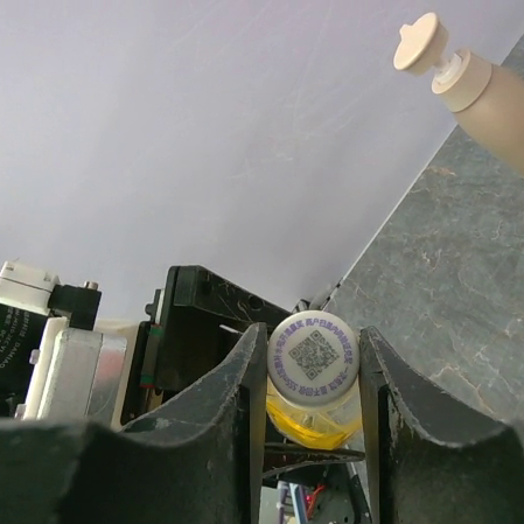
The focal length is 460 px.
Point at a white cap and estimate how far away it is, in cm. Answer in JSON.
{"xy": [314, 349], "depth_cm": 14.0}
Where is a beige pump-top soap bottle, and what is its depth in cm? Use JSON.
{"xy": [498, 110], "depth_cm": 37.3}
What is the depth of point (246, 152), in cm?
66.8
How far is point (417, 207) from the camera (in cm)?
63.8
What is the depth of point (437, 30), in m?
0.340
